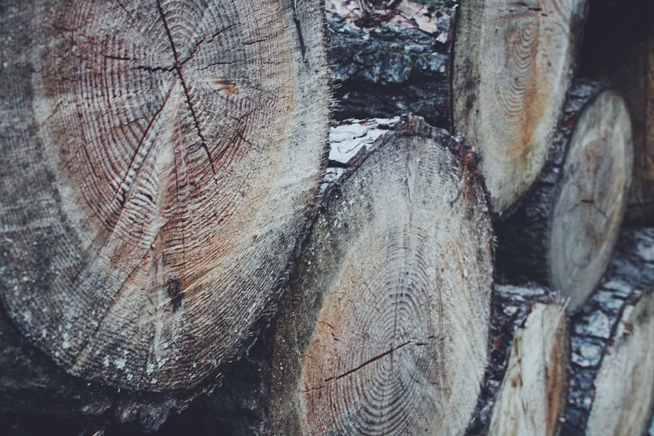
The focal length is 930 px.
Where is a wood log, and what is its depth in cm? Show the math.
Location: (573, 199)
Opposite edges: (544, 283), (613, 91)
Size in the image = √((613 - 544)² + (283 - 91)²) = 204 px
Real size ≈ 20.0 cm
Depth = focal length × real size / size in the image = 930 × 20.0 / 204 = 91.2 cm
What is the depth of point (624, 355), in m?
0.96
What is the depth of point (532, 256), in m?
0.87
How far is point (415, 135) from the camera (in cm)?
65.5
